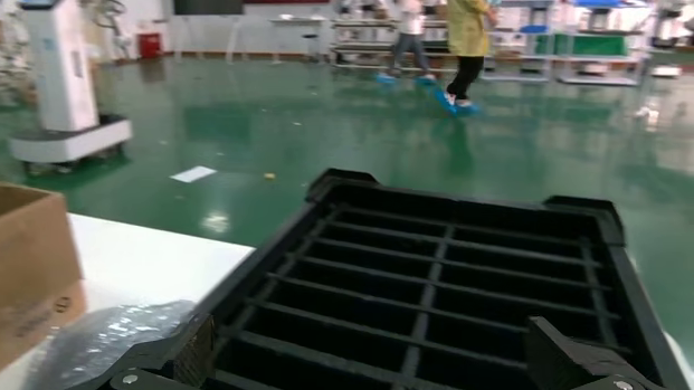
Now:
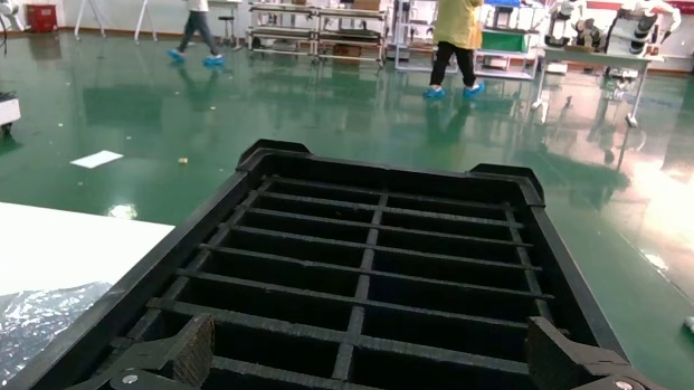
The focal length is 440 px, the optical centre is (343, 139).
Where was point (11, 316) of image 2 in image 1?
[112, 328]
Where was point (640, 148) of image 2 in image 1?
out of view
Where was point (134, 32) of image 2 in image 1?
[227, 54]
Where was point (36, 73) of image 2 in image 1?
[144, 94]
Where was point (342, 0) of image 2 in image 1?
[423, 12]
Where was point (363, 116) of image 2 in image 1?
[446, 130]
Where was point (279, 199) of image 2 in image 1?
[346, 229]
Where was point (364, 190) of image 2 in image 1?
[431, 221]
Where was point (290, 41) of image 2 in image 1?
[372, 56]
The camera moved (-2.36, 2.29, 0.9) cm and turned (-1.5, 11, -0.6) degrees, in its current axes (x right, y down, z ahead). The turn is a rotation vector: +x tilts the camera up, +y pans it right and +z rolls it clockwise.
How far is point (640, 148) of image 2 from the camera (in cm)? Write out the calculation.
In image 1: out of view, so can't triangulate
Depth ≈ 352.3 cm
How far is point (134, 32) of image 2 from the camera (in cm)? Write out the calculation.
In image 1: (227, 54)
Lens distortion: small
Without the rotation = (227, 54) rotated by (1.5, -11, 0.6) degrees = (131, 33)
Parallax in x = 131 - 134 = -3 px, too small to triangulate
Depth ≈ 688.3 cm
